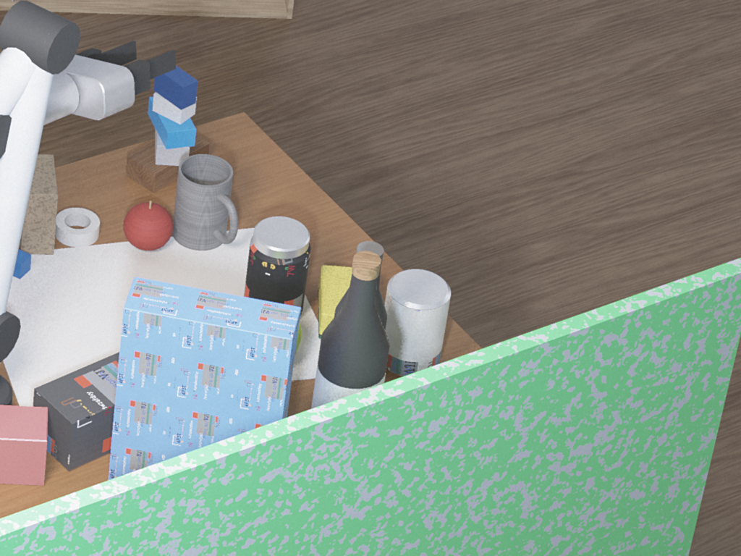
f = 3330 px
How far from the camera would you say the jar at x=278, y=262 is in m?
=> About 3.89 meters.
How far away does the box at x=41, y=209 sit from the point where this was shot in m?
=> About 3.97 meters.
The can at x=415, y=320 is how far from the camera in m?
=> About 3.86 meters.
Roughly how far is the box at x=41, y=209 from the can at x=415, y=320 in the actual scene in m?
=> About 0.48 meters.
